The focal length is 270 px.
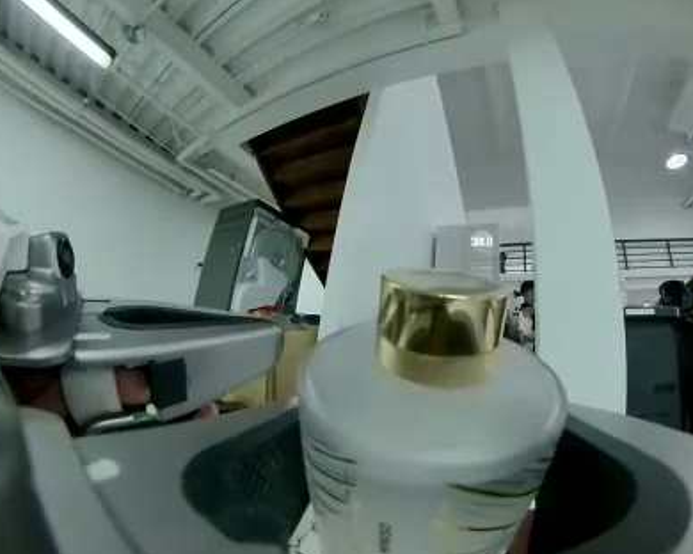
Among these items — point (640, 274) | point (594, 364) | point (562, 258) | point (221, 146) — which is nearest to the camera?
point (594, 364)

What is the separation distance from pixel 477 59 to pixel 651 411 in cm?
184.5

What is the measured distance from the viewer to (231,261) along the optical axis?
6.028ft

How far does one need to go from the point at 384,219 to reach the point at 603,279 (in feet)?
3.804

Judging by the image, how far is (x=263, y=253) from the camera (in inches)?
75.87

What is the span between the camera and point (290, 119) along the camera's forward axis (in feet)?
6.269

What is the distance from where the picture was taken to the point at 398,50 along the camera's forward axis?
1.200m

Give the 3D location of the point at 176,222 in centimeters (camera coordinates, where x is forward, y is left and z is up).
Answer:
(324.2, 211.0, 63.8)

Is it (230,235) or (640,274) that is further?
(640,274)

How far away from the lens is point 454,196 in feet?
9.328

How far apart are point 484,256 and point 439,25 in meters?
1.572

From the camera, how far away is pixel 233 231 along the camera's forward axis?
1932 mm

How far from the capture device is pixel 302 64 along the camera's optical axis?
165.2 cm

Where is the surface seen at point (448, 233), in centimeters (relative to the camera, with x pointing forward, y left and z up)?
(211.7, -83.5, 36.9)

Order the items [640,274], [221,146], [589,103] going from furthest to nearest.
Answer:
[640,274]
[589,103]
[221,146]

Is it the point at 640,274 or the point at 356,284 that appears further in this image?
the point at 640,274

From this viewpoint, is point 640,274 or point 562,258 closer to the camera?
point 562,258

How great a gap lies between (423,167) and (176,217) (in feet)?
9.731

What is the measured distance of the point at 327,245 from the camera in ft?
9.571

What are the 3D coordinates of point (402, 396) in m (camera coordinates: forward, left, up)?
(0.059, -0.012, -0.028)

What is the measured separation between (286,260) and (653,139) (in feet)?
19.035

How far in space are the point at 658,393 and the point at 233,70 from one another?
10.204ft

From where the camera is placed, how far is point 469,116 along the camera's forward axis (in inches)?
168.81
